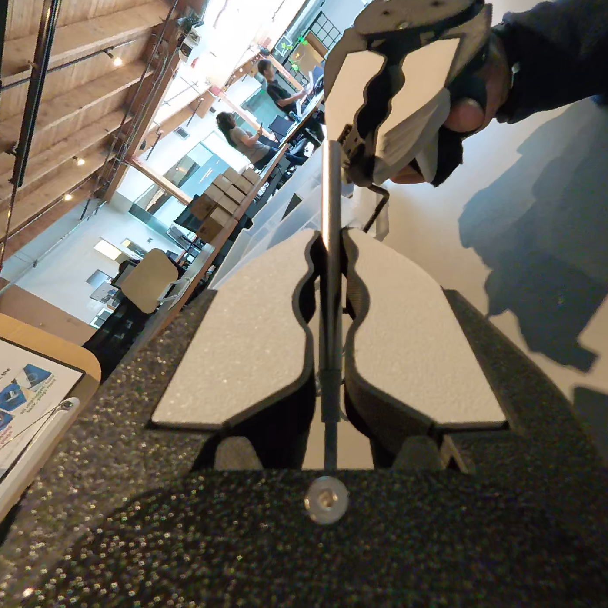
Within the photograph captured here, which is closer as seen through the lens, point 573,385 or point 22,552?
point 22,552

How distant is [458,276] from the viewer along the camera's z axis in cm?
27.4

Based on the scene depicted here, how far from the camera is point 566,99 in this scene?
0.234 metres

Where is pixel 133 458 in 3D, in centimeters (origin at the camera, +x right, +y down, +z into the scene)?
(-2.7, 2.4, 6.4)

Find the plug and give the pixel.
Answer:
[349, 139]

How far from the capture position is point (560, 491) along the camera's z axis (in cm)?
5.4

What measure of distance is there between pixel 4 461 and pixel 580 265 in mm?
602

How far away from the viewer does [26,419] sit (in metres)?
0.485

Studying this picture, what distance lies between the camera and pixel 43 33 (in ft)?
10.706

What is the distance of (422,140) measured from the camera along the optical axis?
156 mm

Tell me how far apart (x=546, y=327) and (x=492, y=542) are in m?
0.187

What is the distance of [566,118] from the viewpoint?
0.882ft

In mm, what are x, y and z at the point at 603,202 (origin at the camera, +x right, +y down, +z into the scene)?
(194, -67, 201)

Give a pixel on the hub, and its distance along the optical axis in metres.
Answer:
[330,252], 0.116 metres

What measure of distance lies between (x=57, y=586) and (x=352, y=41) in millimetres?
253

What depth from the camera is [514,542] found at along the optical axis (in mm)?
47

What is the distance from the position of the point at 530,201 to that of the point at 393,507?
0.285m
